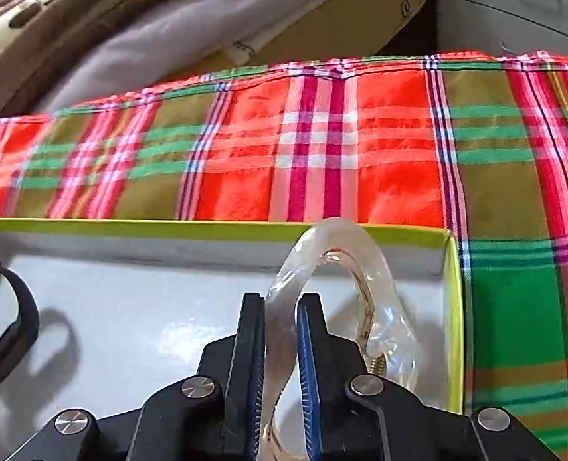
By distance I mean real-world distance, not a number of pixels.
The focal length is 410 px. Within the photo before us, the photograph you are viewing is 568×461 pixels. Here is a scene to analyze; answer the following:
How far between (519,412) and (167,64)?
46.8 cm

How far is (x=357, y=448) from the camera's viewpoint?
66mm

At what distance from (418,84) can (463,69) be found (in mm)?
33

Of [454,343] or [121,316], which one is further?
[121,316]

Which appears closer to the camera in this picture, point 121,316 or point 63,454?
point 63,454

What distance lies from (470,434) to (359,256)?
7.4cm

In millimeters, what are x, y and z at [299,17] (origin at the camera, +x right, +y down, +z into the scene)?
(24, -299, 521)

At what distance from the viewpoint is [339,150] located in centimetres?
20.7

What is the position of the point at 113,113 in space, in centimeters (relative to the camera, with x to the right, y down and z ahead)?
(-12.7, -8.6, 27.8)

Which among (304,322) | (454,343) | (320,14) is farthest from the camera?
(320,14)

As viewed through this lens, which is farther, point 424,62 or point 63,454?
point 424,62

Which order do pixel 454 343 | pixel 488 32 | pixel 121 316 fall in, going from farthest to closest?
pixel 488 32, pixel 121 316, pixel 454 343

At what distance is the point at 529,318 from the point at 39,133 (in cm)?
35.6

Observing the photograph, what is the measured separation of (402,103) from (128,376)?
199 mm

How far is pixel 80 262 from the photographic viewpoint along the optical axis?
0.211 metres

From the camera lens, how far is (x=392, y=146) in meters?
0.200

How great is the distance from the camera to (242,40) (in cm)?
49.2

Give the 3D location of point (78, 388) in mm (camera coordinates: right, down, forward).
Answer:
(-100, 79, 172)

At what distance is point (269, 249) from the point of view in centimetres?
17.4

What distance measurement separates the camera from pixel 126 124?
0.868 feet

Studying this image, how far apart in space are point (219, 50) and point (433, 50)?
52.5 cm

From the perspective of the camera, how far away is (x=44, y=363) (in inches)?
7.22

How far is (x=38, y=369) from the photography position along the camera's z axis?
7.16 inches
